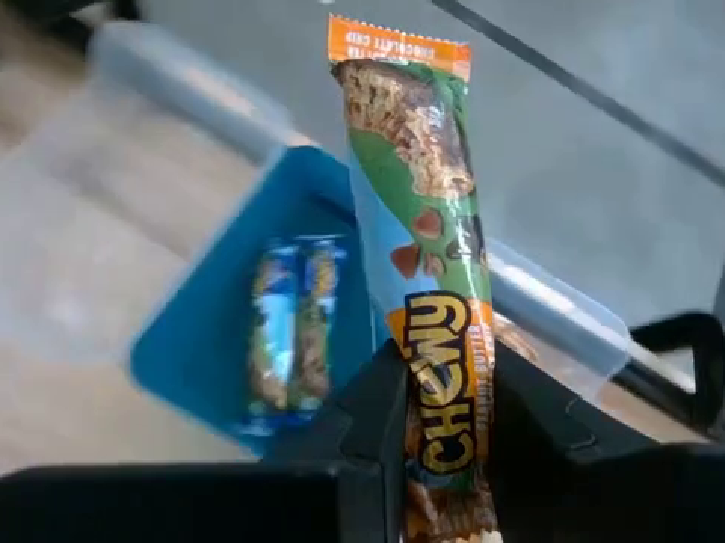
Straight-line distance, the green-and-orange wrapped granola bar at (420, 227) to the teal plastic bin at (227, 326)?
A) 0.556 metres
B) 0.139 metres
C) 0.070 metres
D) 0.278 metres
D)
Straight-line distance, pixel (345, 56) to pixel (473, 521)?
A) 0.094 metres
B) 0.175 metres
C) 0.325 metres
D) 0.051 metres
A)
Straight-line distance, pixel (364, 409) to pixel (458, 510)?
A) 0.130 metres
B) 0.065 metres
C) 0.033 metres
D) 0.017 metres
C)
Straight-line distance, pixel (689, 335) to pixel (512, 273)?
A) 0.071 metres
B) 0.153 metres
B)
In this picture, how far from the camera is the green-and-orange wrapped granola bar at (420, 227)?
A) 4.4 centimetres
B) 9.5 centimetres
B)
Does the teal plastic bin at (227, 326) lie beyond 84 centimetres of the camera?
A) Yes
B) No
B)
